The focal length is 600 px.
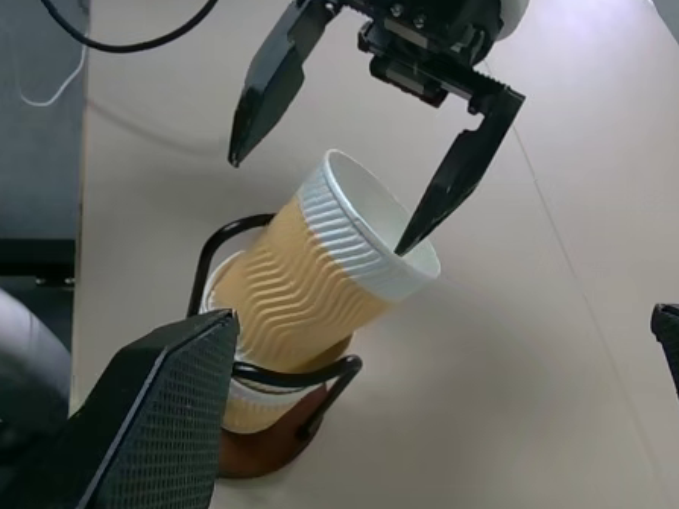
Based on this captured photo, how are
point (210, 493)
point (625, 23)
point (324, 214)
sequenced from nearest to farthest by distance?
1. point (210, 493)
2. point (324, 214)
3. point (625, 23)

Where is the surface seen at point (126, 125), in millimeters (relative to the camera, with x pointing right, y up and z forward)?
(-155, 94, 453)

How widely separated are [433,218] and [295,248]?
57mm

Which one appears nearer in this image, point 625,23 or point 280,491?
point 280,491

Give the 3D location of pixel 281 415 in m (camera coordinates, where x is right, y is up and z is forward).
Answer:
(-0.031, -0.087, 0.328)

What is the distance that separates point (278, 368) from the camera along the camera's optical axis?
0.894ft

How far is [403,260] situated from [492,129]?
0.064 metres

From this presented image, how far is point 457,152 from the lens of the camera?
0.244m

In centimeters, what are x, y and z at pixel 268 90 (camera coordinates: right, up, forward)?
(-3.0, 6.8, 25.5)

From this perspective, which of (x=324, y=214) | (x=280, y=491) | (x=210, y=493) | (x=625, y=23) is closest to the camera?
(x=210, y=493)

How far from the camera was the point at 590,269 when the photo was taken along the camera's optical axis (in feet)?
1.761

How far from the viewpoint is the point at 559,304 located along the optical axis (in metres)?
0.500

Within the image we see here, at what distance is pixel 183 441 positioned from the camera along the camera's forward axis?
0.263ft

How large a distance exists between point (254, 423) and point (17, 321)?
361 mm

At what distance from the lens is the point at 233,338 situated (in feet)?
0.344

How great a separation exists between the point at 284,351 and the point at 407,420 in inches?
6.38

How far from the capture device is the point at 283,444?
13.98 inches

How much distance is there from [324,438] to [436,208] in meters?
0.193

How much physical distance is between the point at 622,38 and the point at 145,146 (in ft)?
2.233

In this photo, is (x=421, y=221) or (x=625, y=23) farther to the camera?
(x=625, y=23)

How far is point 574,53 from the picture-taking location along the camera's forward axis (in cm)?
74.7

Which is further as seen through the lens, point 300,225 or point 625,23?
point 625,23

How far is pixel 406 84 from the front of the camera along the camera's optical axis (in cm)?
26.3
